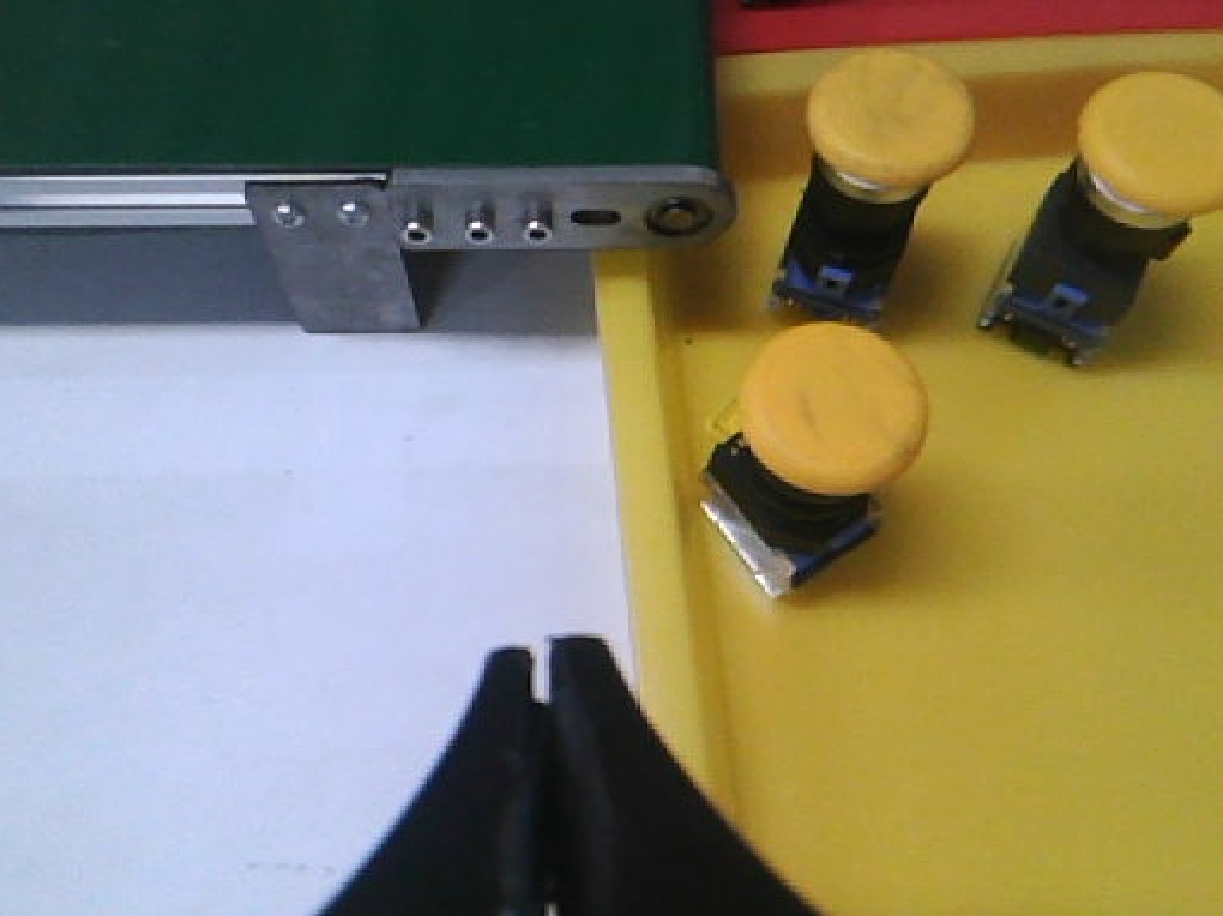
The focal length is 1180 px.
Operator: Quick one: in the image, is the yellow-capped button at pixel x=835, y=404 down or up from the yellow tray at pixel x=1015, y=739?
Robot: up
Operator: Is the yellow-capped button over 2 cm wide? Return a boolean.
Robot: true
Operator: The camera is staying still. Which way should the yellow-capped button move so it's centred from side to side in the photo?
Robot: left
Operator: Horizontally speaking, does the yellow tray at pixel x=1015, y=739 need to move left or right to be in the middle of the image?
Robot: left
